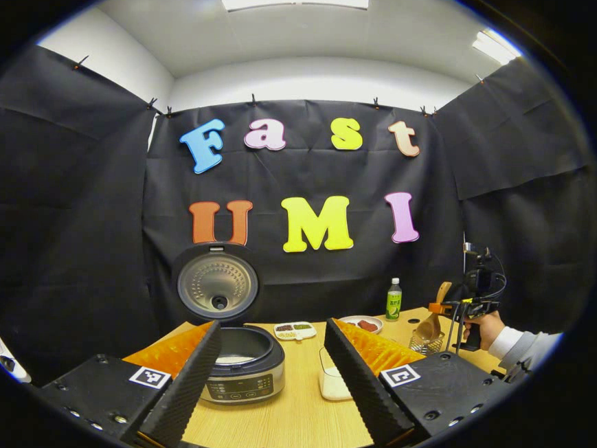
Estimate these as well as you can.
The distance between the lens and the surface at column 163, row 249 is 0.925 meters.
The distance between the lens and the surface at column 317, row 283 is 1.005 meters.
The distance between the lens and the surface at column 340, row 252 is 1.048 meters.
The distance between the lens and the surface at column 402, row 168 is 1.116 meters.
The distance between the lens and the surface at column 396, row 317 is 0.771 meters.
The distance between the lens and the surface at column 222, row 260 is 0.470 meters.
